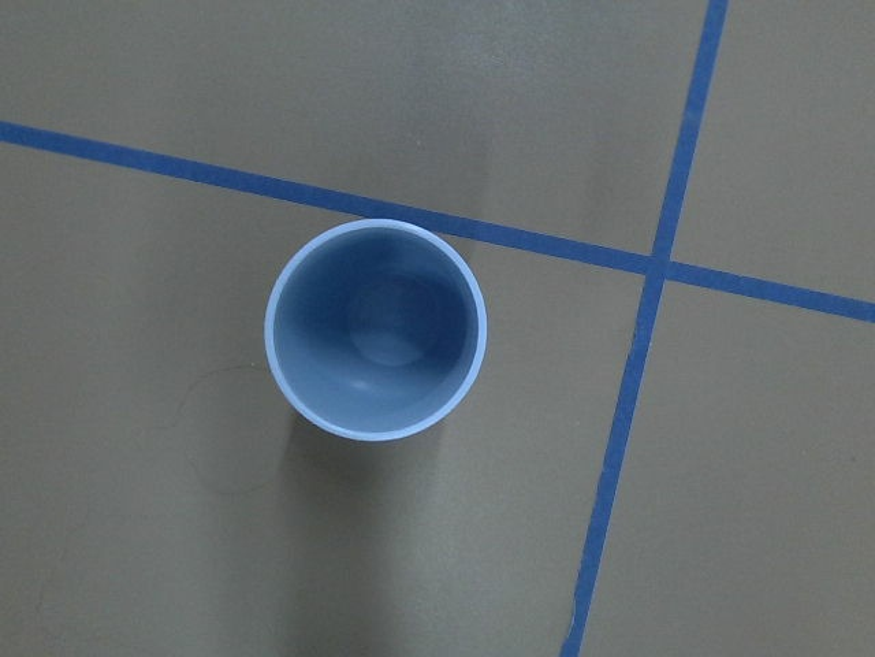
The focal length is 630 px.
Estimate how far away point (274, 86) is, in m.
0.321
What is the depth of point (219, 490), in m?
0.337
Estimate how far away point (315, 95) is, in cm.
32.2
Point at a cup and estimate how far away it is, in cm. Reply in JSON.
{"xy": [375, 320], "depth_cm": 32.8}
